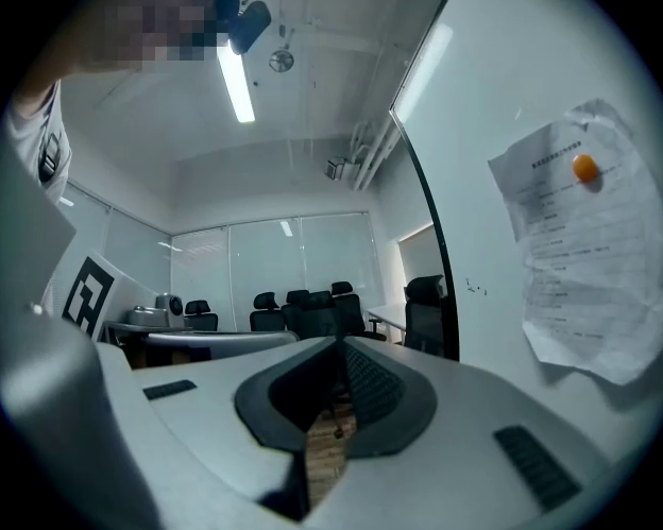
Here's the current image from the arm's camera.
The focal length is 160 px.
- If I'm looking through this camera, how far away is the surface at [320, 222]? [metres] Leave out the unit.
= 2.48
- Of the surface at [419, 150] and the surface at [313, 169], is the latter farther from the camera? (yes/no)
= yes
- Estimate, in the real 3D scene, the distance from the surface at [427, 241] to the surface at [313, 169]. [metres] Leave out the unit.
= 2.18
